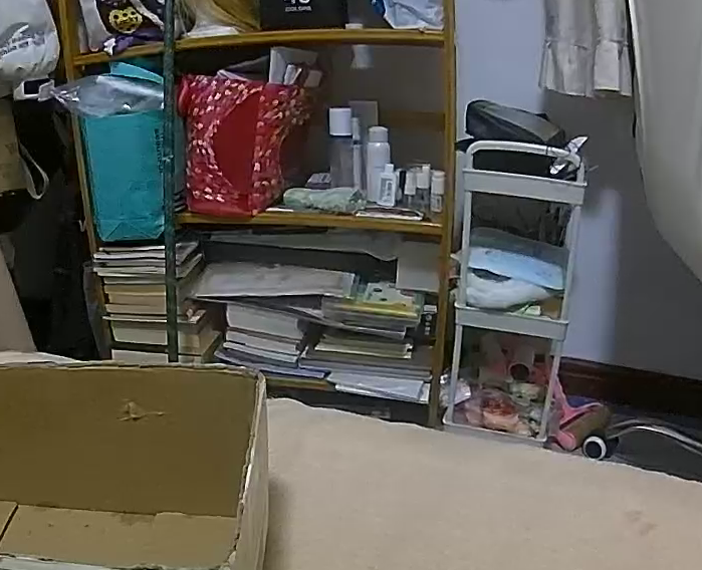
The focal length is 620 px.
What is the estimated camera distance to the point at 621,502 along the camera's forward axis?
1.326 feet

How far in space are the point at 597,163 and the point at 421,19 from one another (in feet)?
1.595

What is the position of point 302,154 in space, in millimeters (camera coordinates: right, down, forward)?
(-85, -250, 1162)

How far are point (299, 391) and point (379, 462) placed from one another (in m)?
0.782

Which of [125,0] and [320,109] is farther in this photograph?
[320,109]

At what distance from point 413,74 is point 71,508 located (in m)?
1.084

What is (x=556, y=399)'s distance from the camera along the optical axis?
4.066 ft

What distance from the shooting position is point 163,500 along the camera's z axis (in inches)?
13.87

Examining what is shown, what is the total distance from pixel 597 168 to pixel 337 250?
0.565 m

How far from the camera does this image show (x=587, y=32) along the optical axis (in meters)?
0.981

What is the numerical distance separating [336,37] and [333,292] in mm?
458

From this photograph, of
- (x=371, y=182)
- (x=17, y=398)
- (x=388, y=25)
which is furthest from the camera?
(x=371, y=182)

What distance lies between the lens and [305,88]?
42.25 inches

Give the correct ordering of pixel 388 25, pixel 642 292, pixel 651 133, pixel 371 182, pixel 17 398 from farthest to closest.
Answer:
pixel 642 292
pixel 371 182
pixel 388 25
pixel 651 133
pixel 17 398

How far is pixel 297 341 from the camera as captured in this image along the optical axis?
3.840 ft

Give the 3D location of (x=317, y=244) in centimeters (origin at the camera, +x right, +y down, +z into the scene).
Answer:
(-6.0, -7.6, 115.1)

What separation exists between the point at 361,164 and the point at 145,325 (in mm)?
515

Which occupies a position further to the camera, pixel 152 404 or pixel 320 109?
pixel 320 109

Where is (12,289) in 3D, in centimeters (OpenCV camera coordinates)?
(-66.7, -1.2, 110.7)

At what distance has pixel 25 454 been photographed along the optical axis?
33.8cm

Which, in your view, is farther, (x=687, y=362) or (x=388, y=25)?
(x=687, y=362)

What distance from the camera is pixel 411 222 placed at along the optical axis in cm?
104.6

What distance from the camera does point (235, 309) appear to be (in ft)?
3.844
